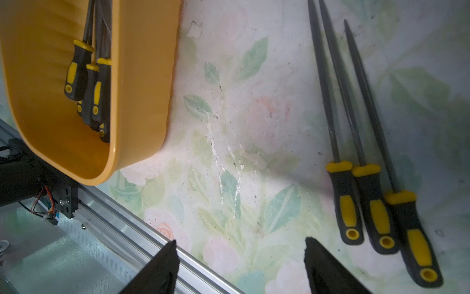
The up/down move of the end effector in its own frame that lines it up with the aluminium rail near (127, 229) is 4.7in down.
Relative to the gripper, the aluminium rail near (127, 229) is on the left.
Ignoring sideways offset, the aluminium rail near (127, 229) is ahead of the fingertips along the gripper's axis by 4.2in.
